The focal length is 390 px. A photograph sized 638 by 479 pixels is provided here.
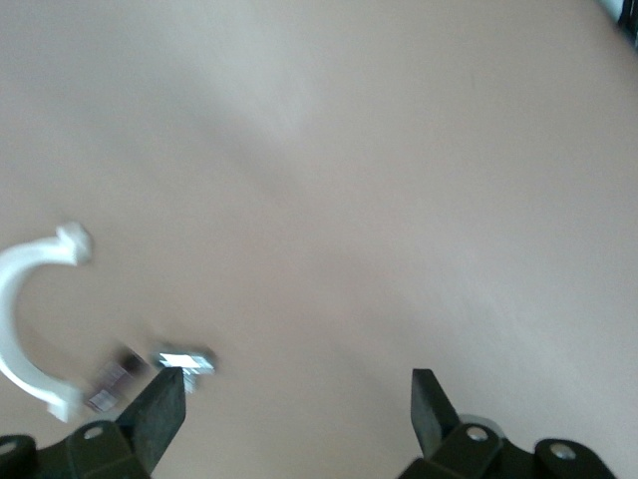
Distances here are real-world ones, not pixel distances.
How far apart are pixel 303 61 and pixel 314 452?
1.309 ft

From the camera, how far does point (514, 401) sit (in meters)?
0.398

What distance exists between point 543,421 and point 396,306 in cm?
20.0

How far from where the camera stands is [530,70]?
1.134 feet

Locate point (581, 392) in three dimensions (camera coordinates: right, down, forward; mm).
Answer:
(266, 153, 393)

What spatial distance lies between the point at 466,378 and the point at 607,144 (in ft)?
0.856

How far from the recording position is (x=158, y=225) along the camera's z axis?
1.259 ft

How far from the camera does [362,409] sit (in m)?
0.406

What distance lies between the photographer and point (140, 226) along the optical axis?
1.262 ft

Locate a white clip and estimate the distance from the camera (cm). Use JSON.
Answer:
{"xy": [7, 324], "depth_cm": 40.7}

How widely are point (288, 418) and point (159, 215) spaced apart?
251 millimetres

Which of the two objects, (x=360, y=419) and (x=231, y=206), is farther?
(x=360, y=419)

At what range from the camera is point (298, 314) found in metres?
0.392

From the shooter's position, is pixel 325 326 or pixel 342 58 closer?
pixel 342 58

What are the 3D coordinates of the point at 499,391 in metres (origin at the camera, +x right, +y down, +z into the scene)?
(0.184, 0.153, 0.396)

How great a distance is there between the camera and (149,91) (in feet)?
1.192

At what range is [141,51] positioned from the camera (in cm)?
35.8
